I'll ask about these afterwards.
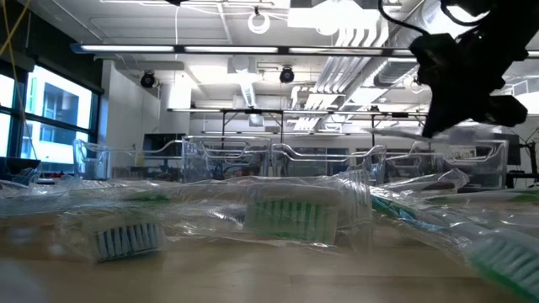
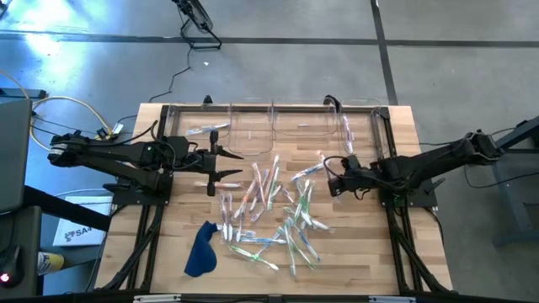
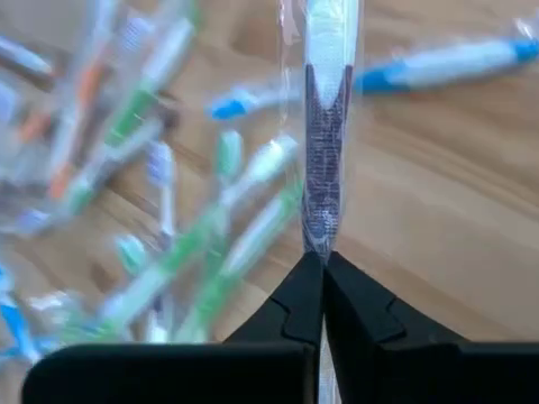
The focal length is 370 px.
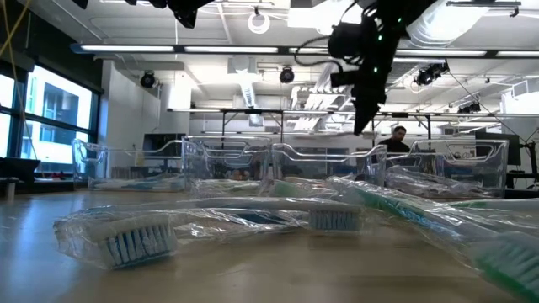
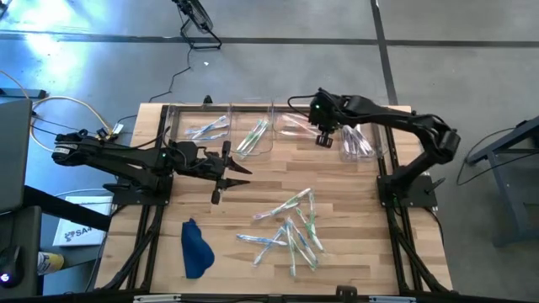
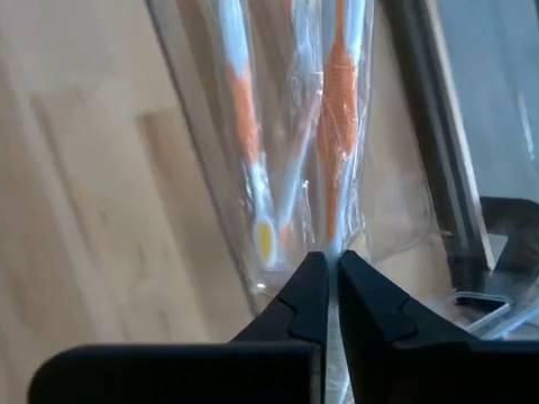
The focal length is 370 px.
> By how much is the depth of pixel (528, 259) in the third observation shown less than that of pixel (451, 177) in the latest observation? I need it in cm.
9.6 cm
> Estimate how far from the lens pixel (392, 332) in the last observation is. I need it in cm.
5.9 cm
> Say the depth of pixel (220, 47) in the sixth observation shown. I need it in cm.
22.3 cm
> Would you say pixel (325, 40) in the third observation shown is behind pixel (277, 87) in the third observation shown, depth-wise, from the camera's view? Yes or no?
no
